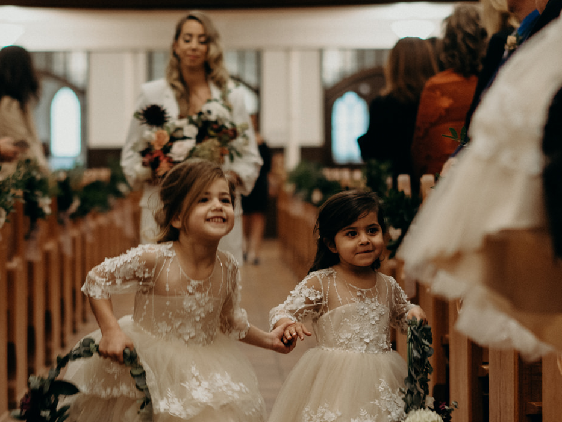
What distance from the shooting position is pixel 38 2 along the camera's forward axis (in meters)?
16.9

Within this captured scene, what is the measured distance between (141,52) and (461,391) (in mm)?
18185

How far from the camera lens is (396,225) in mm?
5002

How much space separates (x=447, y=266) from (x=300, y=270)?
11256 millimetres

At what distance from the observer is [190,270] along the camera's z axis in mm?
3551

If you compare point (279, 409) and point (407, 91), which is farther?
point (407, 91)

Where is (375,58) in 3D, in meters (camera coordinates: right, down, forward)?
(1.74, -2.82, 22.77)

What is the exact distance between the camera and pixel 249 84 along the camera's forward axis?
2272 centimetres

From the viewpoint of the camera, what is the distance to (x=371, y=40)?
67.8 ft

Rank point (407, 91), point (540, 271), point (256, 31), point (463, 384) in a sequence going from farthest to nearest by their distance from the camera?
point (256, 31) > point (407, 91) > point (463, 384) > point (540, 271)

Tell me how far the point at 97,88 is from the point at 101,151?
115 cm

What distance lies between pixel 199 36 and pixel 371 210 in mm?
2373

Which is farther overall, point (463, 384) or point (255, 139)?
point (255, 139)

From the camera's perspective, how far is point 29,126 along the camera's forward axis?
7431 mm

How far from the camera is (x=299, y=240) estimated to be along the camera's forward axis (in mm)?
13158

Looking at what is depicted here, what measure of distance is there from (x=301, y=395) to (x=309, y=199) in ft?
32.1

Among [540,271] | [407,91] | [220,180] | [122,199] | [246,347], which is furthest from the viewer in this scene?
[122,199]

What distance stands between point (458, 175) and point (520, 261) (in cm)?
20

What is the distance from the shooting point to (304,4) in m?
17.5

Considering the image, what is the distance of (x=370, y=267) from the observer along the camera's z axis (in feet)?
13.2

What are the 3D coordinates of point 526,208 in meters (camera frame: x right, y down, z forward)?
(0.41, 0.00, 2.06)

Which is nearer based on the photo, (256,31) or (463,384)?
(463,384)

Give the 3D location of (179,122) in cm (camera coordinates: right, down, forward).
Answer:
(-51, -44, 606)
